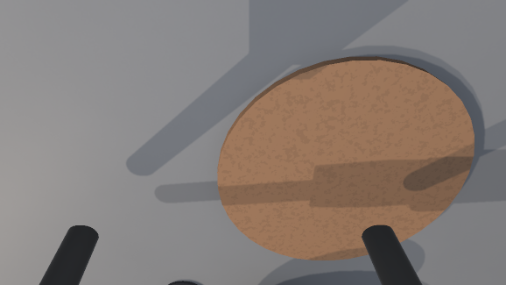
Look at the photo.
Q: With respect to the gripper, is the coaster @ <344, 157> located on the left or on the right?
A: Right.
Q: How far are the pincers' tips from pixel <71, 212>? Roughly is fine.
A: 8 cm.
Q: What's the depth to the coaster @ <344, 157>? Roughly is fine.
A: 14 cm.
